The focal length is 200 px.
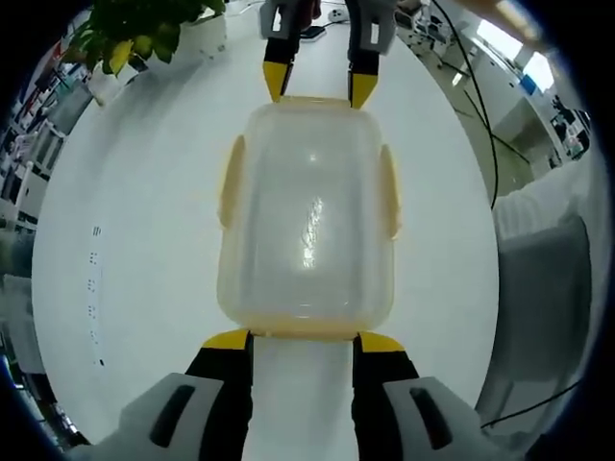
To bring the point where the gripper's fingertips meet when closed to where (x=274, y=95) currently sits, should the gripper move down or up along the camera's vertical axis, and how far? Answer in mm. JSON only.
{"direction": "up", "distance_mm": 172}

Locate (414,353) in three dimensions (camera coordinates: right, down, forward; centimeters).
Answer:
(11.8, 12.4, 16.7)

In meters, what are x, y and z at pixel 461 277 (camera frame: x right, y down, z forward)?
(0.189, 0.047, 0.186)

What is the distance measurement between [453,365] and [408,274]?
14.5cm

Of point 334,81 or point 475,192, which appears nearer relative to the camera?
point 475,192

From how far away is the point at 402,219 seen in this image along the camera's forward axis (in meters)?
0.199

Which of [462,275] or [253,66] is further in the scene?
[253,66]

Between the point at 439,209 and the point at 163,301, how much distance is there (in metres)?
0.333

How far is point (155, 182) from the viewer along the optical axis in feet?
0.676

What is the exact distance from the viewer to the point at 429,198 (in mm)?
206

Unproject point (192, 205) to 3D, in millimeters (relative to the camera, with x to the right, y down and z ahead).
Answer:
(-123, -36, 199)

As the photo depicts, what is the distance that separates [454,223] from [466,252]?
40 millimetres

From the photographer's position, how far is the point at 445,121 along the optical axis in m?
0.241

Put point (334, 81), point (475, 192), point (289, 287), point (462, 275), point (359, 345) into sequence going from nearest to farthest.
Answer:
point (359, 345)
point (289, 287)
point (462, 275)
point (475, 192)
point (334, 81)

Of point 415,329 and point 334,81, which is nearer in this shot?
point 415,329

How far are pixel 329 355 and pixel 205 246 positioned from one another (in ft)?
0.533

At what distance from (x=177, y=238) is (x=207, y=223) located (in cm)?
4.0

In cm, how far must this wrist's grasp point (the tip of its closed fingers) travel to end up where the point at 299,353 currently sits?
7.3

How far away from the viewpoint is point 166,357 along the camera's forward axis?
0.160m

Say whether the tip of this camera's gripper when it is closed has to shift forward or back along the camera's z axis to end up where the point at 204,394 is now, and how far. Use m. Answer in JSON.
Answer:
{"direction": "back", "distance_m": 0.078}

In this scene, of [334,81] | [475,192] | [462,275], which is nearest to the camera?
[462,275]

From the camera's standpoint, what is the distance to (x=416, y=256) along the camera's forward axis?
0.625 ft

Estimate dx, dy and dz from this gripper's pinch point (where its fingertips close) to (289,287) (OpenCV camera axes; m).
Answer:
(-0.009, -0.010, 0.036)

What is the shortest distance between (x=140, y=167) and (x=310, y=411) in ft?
1.244

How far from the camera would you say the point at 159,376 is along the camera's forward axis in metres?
0.153

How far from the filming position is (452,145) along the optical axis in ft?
0.749

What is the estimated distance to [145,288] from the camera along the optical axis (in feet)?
0.580
